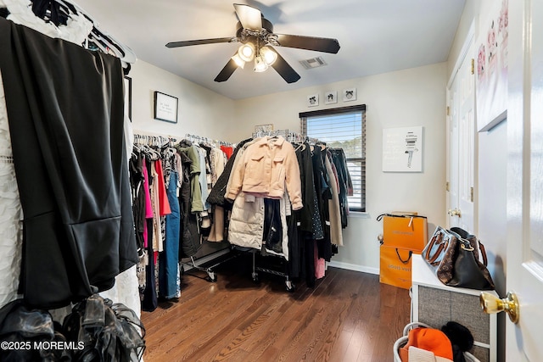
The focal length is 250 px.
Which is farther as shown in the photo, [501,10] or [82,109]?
[501,10]

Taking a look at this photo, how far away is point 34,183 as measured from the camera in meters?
0.57

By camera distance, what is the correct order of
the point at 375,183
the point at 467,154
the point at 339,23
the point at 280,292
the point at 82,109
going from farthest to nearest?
the point at 375,183
the point at 280,292
the point at 339,23
the point at 467,154
the point at 82,109

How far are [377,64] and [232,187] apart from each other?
210cm

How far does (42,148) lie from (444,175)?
3217 mm

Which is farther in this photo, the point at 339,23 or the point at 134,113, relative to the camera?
the point at 134,113

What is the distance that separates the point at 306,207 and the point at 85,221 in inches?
74.2

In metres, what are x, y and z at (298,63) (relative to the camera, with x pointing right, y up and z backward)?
(0.30, 1.31, -2.80)

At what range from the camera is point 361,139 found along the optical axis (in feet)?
10.5

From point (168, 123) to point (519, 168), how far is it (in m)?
3.15

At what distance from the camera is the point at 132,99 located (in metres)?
2.67

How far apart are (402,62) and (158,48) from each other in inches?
100

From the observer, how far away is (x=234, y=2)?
180 centimetres

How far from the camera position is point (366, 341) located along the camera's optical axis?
1.82m

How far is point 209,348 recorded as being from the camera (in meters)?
1.75

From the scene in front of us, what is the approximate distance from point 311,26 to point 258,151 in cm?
115

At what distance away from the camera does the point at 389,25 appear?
2.10 meters

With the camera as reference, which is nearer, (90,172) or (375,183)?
(90,172)

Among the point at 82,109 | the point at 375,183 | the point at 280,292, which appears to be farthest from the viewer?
the point at 375,183

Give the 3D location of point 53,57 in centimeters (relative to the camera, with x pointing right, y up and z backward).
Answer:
(-54, 31, -63)

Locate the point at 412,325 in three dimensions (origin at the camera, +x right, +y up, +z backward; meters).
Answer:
(0.72, -0.74, -1.30)

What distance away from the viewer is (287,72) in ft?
7.29

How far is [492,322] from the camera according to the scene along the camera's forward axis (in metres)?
1.13
